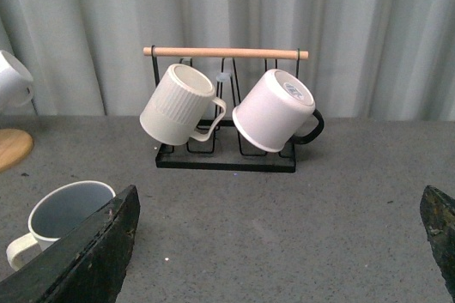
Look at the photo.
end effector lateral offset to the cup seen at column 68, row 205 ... 20.2 cm left.
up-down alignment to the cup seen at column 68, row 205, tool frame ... 20.0 cm down.
